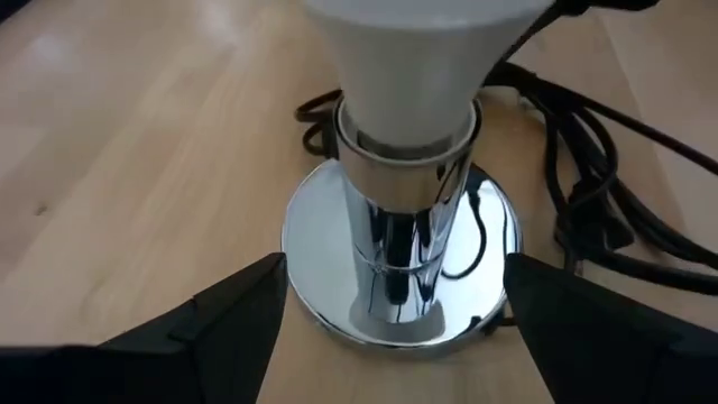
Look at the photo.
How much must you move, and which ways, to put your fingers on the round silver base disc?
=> The fingertips need to go 13 millimeters to the right, 53 millimeters down and 32 millimeters forward.
